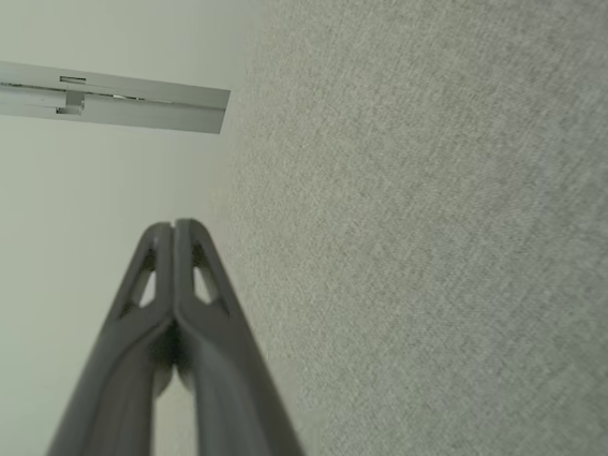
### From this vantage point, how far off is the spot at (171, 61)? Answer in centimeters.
69.2

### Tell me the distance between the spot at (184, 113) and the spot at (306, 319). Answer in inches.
21.6

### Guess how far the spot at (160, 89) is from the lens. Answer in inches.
28.0

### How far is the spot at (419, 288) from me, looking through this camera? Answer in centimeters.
20.1

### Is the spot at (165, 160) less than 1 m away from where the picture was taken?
yes

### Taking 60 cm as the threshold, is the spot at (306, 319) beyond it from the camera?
no

